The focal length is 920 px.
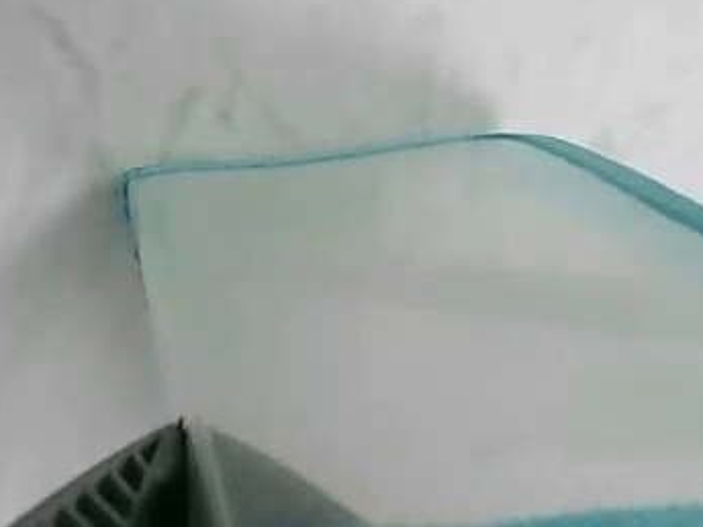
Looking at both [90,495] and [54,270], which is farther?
[54,270]

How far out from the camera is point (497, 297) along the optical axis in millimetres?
252

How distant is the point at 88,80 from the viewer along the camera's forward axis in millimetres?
263

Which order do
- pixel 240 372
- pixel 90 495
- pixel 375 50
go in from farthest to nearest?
pixel 375 50
pixel 240 372
pixel 90 495

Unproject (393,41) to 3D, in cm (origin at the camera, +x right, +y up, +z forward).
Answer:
(1.2, 6.5, 27.7)

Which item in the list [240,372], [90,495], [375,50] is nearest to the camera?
[90,495]

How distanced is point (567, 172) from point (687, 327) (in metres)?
0.055

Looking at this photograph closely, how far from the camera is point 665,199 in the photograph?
28.1 cm

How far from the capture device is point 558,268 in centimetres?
25.7

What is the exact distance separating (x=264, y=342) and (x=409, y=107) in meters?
0.088

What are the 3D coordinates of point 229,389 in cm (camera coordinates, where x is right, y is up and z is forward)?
(-3.0, -3.1, 22.8)

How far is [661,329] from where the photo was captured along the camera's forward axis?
0.253m

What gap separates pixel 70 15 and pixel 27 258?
0.072m

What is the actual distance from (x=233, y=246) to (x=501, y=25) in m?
0.106

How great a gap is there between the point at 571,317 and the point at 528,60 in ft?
0.266

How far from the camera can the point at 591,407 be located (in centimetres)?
23.6

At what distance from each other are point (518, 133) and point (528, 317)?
6.2 cm

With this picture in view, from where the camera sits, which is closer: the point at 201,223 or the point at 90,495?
the point at 90,495

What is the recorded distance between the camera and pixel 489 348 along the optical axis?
0.244m

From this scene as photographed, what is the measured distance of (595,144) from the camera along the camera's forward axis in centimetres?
28.7

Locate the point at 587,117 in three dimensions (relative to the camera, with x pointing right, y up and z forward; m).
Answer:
(0.070, 0.043, 0.287)

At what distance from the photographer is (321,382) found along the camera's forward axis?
23.2cm
